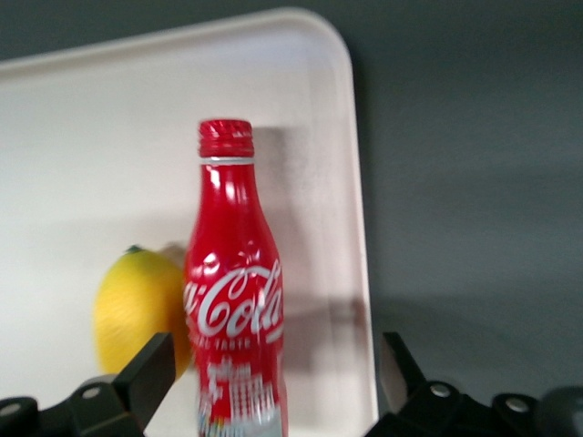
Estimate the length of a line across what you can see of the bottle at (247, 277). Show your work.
Real size: about 4.8 cm
Endpoints: (185, 279), (282, 276)
Size in the image = sqrt((282 - 185)^2 + (279 - 276)^2) = 97 px
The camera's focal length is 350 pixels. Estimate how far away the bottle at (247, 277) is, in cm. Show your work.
Distance from the camera = focal length * real size / size in the image = 350 * 4.8 / 97 = 17.3 cm
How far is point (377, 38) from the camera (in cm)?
19.8
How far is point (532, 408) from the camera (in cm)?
8.7
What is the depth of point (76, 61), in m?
0.225
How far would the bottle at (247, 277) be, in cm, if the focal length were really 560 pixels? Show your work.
Distance from the camera = focal length * real size / size in the image = 560 * 4.8 / 97 = 27.7 cm
